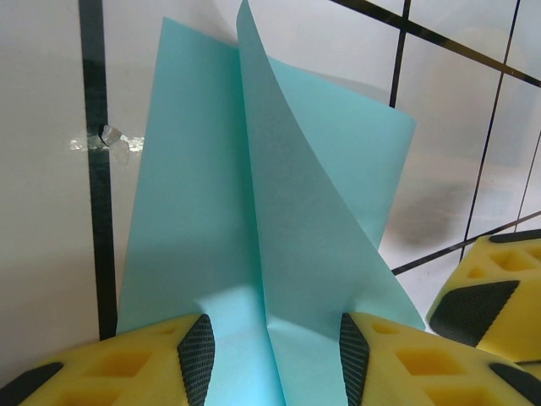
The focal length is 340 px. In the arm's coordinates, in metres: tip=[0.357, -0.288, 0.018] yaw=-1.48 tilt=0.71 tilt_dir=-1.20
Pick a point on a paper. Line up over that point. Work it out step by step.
Paper: at (316, 179)
Going straight down, the gripper lands at: (272, 325)
Error right in the picture: about 0.007 m
Error up in the picture: about 0.043 m
Picture right, in the arm's axes = (cos(yaw), sin(yaw)) = (cos(-1.48), sin(-1.48)) = (0.091, -0.996)
Picture up, in the arm's axes = (-sin(yaw), cos(yaw)) = (0.996, 0.091)
Move = error right * picture right + error up * picture up = 0.007 * (0.091, -0.996) + 0.043 * (0.996, 0.091) = (0.043, -0.003) m
Target = tip + move = (0.357, -0.288) + (0.043, -0.003) = (0.400, -0.291) m
Length of the move = sqrt(0.043^2 + (-0.003)^2) = 0.043 m
Lined up already (within 0.02 m)? 0.043 >= 0.02, so no
